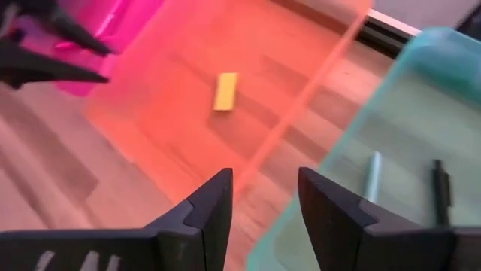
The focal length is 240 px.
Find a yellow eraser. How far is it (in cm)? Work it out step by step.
Pixel: (224, 101)
Edge pixels: (216, 90), (235, 92)
Size in pixels = √((235 − 216)² + (92 − 90)²) = 19 px
Real size ≈ 2.3 cm
Depth = focal length × real size / size in pixels = 240 × 2.3 / 19 = 29.1 cm
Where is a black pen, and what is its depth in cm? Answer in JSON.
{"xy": [441, 185], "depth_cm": 22.1}
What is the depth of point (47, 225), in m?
0.305
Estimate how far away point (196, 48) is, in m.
0.320
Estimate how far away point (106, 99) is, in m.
0.333
